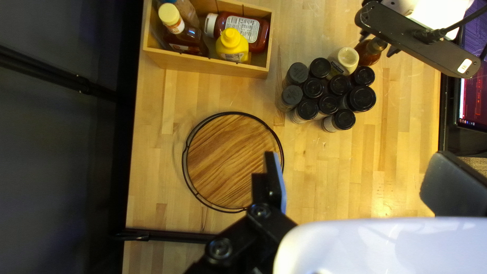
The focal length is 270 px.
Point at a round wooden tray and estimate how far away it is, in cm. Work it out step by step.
Pixel: (230, 139)
Edges: (194, 195), (264, 122)
Size in pixels = sqrt((264 - 194)^2 + (195 - 122)^2) = 101 px
Physical size ≈ 24.5 cm
Depth = focal length * physical size / size in pixels = 270 * 24.5 / 101 = 65.5 cm
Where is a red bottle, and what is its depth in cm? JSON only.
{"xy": [252, 28], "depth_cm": 61.6}
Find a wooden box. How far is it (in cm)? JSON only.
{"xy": [171, 60], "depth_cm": 60.6}
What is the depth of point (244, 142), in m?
0.647
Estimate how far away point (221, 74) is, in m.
0.672
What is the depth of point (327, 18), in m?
0.676
